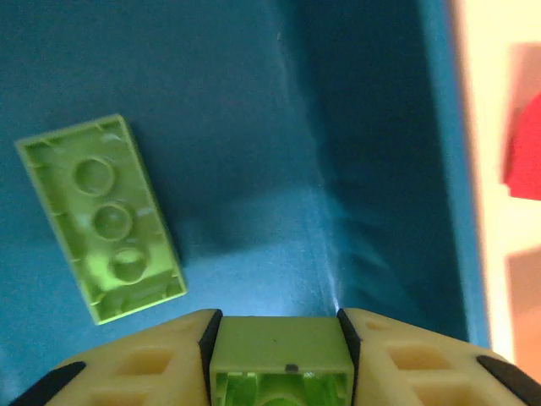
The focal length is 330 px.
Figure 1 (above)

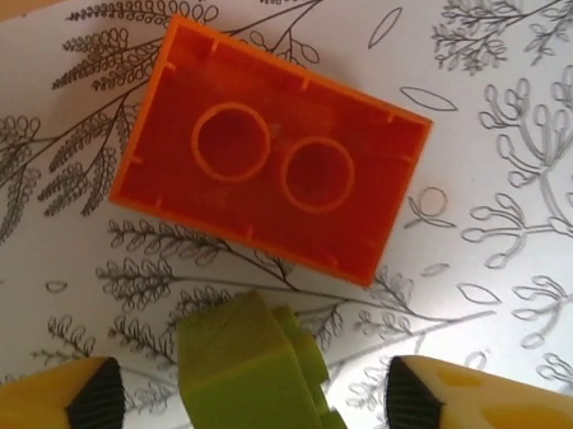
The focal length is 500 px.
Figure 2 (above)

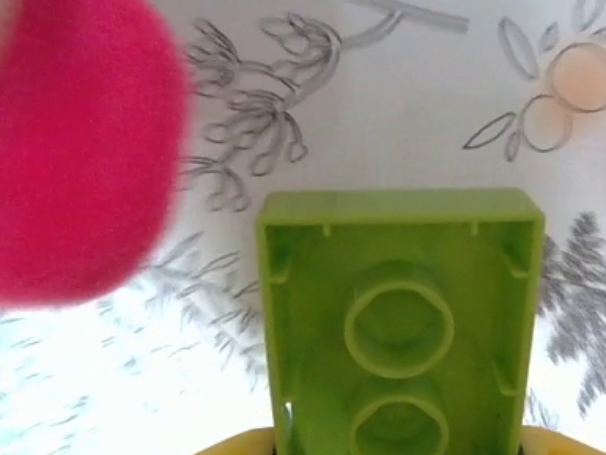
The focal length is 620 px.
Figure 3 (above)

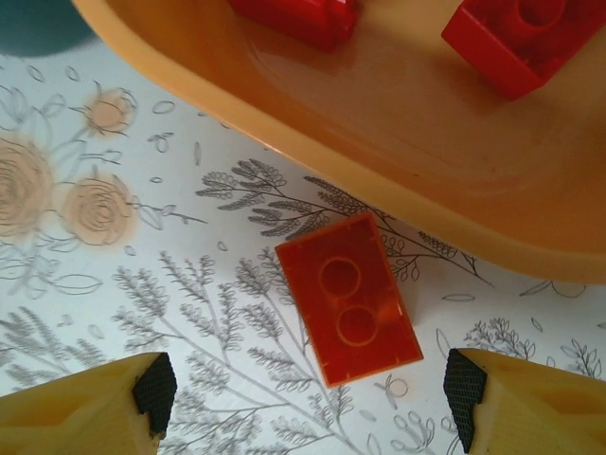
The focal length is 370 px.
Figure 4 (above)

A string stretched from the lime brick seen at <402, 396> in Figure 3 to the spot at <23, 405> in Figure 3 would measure 8.2 cm.
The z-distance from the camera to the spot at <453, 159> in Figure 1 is 7.5 cm.
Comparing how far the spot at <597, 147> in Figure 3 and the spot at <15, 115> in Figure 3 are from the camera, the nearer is the spot at <15, 115> in Figure 3.
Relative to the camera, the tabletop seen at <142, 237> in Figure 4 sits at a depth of 14.3 cm.
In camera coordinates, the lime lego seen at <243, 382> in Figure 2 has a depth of 7.8 cm.
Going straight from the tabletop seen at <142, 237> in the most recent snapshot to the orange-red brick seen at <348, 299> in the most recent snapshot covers 8.4 cm.
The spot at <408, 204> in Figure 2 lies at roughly 11.4 cm from the camera.
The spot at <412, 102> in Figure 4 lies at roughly 12.5 cm from the camera.
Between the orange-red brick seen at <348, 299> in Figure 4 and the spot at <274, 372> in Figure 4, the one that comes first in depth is the orange-red brick seen at <348, 299> in Figure 4.
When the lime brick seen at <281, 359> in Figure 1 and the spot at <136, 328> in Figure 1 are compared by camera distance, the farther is the spot at <136, 328> in Figure 1.
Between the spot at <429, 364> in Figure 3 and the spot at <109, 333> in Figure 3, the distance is 6.7 cm.
